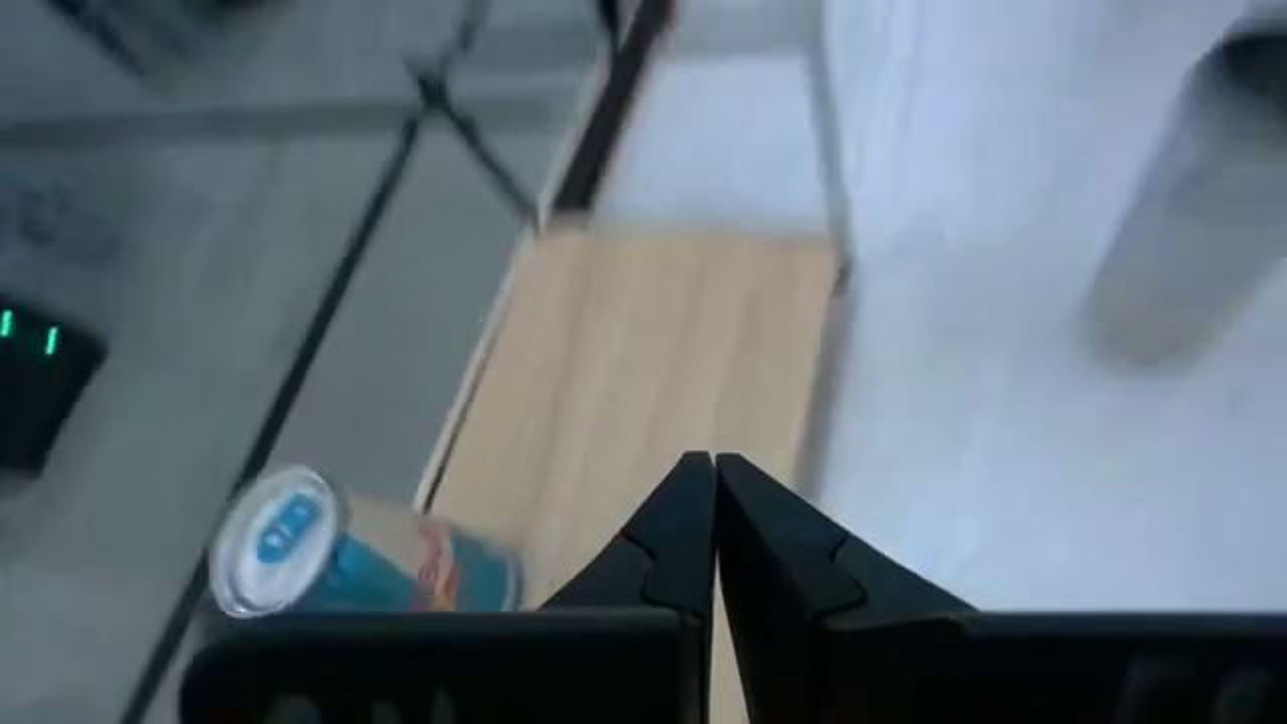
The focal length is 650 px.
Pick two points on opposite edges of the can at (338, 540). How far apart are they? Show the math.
Actual size ≈ 9.4 cm
Opposite edges: (214, 544), (474, 536)
Size in pixels = √((474 − 214)² + (544 − 536)²) = 260 px
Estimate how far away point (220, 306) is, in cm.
210.0
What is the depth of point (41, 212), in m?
2.608
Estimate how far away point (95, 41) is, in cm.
285.1
